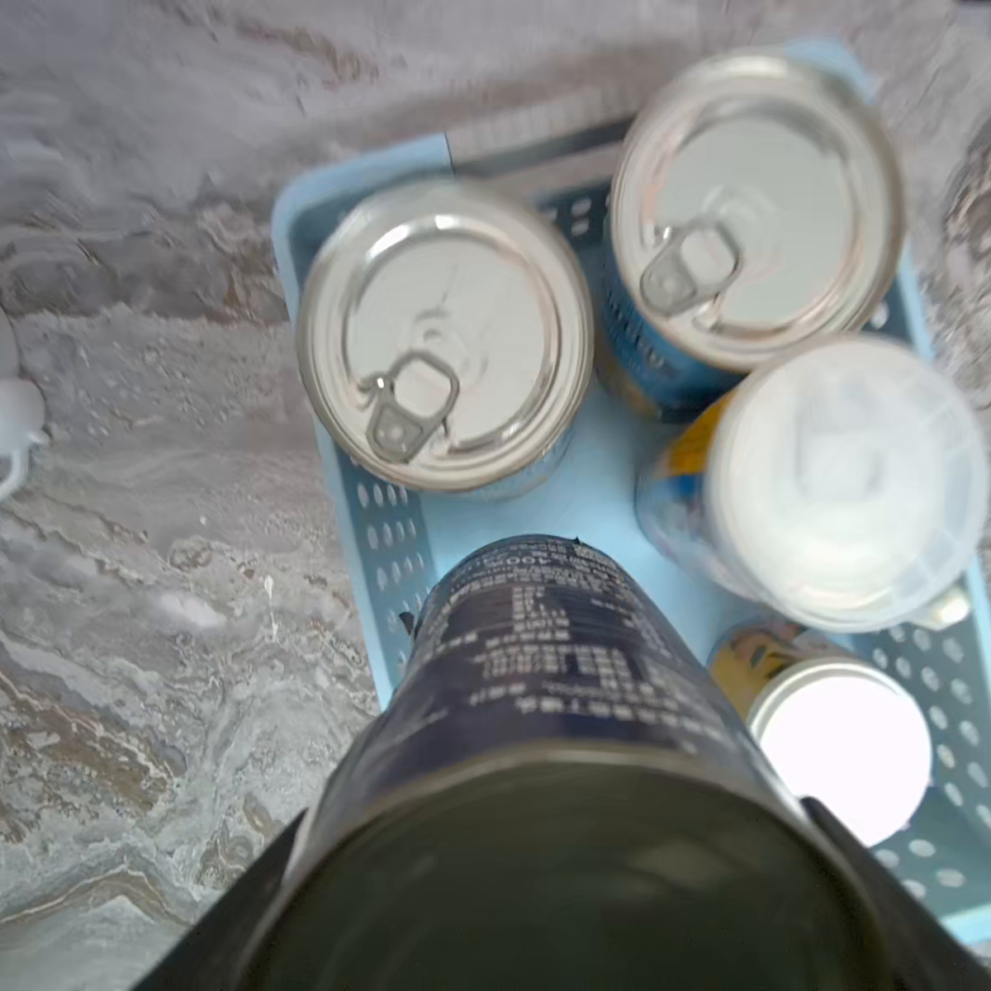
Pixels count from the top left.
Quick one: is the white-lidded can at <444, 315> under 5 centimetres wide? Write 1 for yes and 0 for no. 0
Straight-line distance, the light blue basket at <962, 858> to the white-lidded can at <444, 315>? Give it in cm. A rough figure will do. 27 centimetres
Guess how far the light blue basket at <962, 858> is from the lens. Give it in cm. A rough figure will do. 22 centimetres
